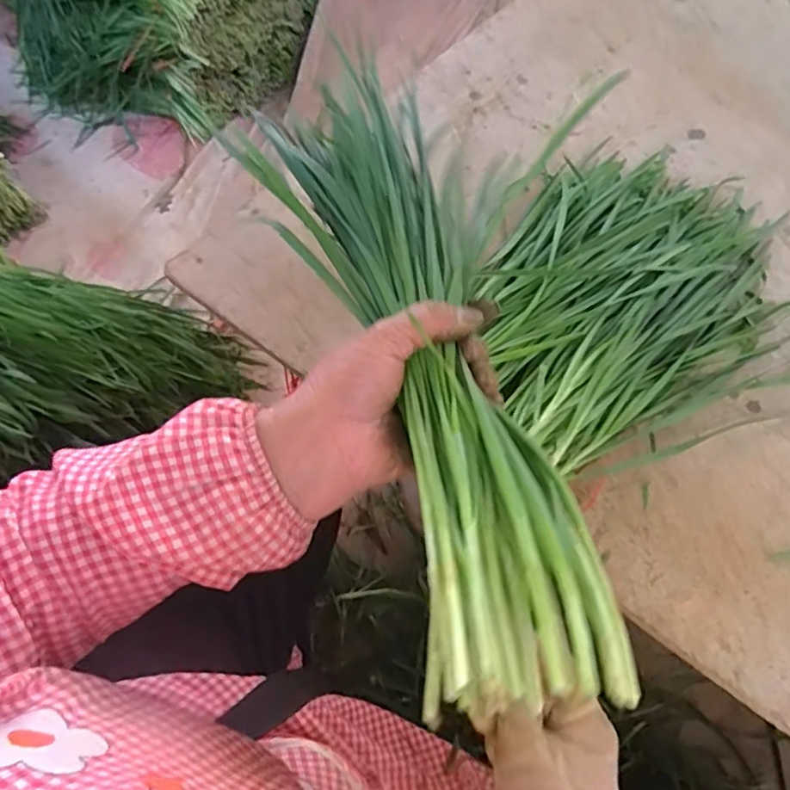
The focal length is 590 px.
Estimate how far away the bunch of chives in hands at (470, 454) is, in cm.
31.1
